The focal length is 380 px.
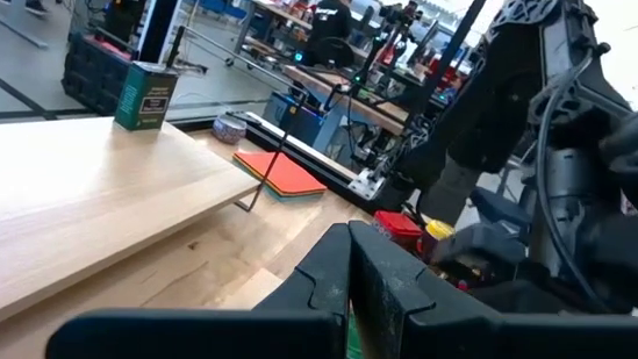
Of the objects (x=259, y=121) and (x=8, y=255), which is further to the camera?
(x=259, y=121)

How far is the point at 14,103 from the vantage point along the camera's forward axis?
81.36 inches

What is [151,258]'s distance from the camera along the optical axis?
35.9 cm

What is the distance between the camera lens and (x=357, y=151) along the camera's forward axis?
8.719 feet

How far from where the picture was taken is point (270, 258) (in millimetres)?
453

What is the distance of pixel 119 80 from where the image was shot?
2298mm

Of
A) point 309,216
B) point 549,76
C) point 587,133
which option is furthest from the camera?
point 309,216

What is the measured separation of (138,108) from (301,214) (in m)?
0.276

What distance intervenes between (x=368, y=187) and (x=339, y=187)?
0.244ft

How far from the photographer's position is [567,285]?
242 millimetres

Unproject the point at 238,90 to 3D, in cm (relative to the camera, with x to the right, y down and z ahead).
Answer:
(-78.9, -87.8, 366.5)

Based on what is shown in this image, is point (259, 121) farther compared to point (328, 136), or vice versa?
point (328, 136)

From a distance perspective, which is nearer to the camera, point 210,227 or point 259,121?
point 210,227

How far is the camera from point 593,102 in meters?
0.315

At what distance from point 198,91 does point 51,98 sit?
4.084ft

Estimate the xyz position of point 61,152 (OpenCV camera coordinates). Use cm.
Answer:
(-25.2, -2.6, 35.8)

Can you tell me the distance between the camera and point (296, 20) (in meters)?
3.936

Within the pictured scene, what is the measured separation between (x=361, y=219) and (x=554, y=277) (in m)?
0.450

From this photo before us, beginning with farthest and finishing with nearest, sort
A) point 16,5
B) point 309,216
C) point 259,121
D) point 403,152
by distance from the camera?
point 16,5 > point 259,121 > point 403,152 > point 309,216

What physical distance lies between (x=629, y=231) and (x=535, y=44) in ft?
1.196

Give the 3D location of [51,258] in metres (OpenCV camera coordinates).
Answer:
(-0.184, 0.054, 0.252)

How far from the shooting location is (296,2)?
162.65 inches

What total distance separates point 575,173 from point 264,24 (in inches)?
167.44
